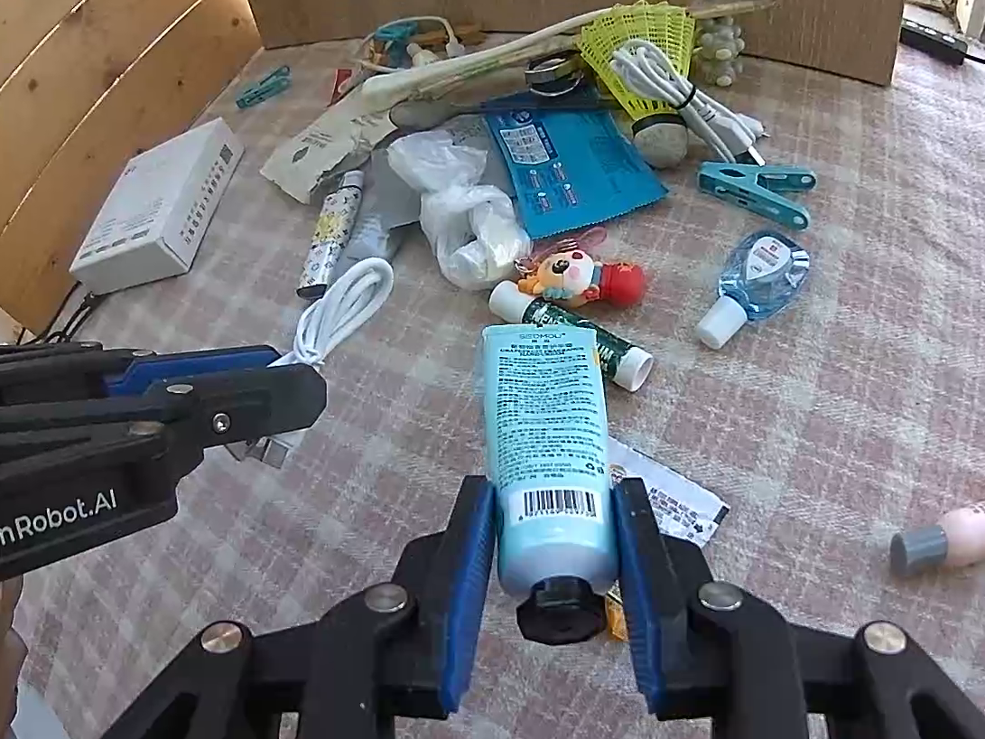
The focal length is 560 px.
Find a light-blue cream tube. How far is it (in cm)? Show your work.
Position in the image: (547, 424)
Endpoints: (497, 487), (607, 478)
Span in pixels = sqrt((607 - 497)**2 + (487 - 478)**2) = 110 px
True span ~ 2.4 cm
Distance from the camera = focal length * true span / span in pixels = 560 * 2.4 / 110 = 12.2 cm
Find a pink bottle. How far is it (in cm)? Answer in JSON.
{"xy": [980, 528], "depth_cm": 13.7}
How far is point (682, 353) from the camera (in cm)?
21.1
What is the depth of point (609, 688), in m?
0.159
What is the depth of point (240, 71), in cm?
44.1
